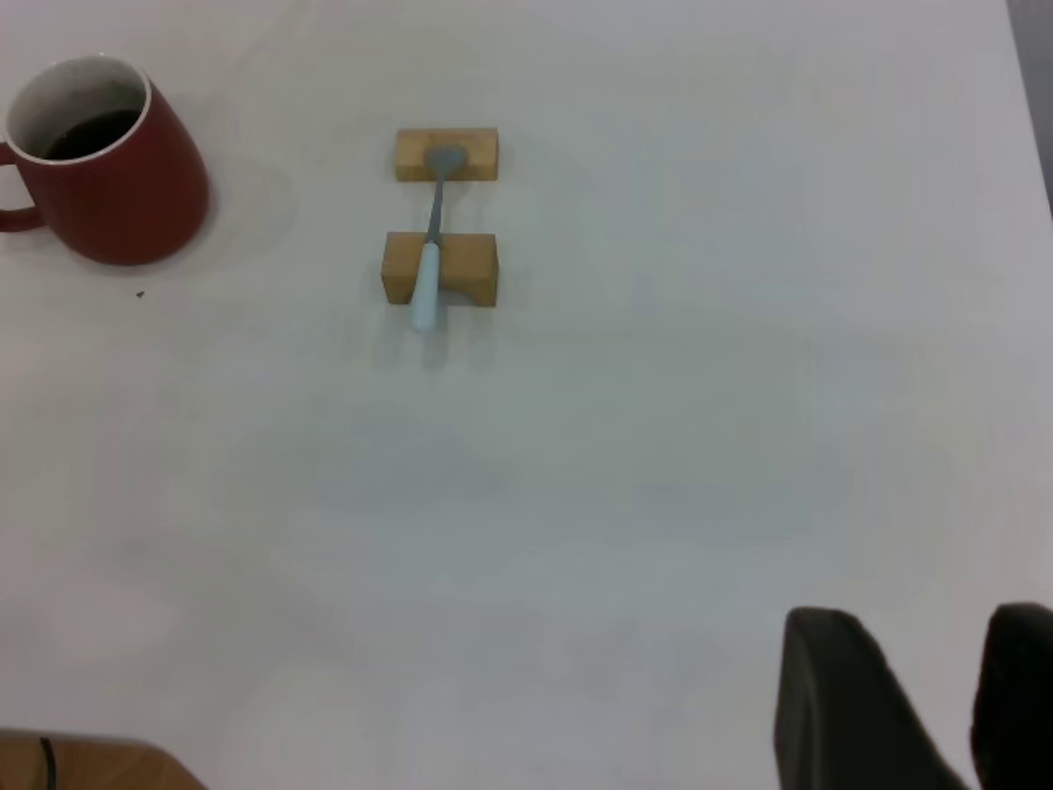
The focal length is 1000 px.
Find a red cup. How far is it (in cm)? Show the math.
Location: (112, 165)
Edges: (104, 58), (104, 260)
Size in pixels = 260 − 58 = 202 px
Actual size ≈ 11.1 cm
Distance from the camera = focal length × actual size ÷ size in pixels = 1000 × 11.1 ÷ 202 = 55.0 cm
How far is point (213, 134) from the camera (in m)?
0.628
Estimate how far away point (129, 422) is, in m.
0.534
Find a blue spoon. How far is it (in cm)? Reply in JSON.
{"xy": [431, 249], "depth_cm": 53.2}
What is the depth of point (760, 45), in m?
0.641
